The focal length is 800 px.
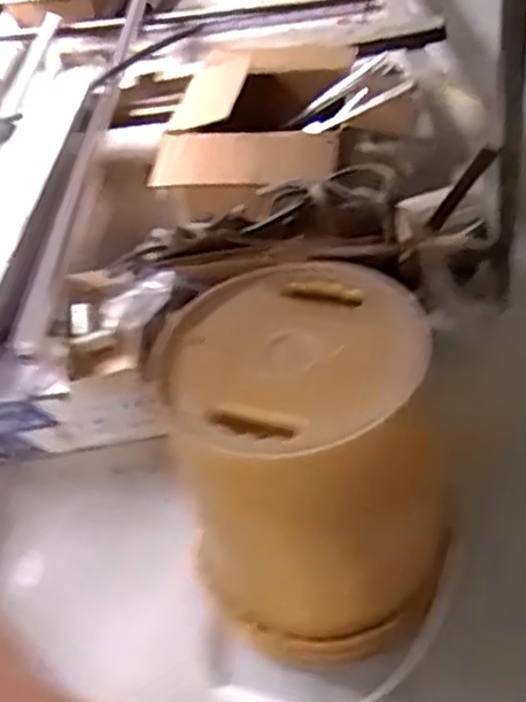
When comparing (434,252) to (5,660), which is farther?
(434,252)

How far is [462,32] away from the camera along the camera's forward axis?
5.910ft

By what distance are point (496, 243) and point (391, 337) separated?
59.1 cm

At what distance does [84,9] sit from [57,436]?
4.789 feet

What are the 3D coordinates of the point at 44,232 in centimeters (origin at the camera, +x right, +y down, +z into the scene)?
(-39.3, -22.2, 151.5)

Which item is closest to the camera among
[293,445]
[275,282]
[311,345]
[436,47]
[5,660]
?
[5,660]

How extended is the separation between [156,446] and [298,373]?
18.34 inches

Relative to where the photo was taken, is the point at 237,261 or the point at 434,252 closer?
the point at 237,261

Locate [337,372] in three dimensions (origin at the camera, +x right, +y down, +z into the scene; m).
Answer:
(0.071, 0.019, 0.745)

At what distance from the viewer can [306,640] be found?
87.9 centimetres

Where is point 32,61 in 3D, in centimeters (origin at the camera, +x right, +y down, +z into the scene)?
(-60.2, -77.3, 216.1)

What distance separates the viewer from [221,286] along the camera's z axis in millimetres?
901

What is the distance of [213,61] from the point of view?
1.796m

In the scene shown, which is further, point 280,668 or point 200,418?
point 280,668

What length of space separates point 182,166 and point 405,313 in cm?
78.2

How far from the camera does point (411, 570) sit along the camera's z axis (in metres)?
0.774

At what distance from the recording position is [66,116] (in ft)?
6.850

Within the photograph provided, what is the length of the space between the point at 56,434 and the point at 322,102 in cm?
77.4

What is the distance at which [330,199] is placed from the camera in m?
1.155

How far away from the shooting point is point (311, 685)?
35.58 inches

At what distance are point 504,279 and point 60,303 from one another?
692mm

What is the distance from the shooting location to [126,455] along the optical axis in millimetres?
1202

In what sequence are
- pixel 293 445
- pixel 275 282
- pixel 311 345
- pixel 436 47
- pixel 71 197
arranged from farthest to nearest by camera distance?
pixel 436 47 → pixel 71 197 → pixel 275 282 → pixel 311 345 → pixel 293 445
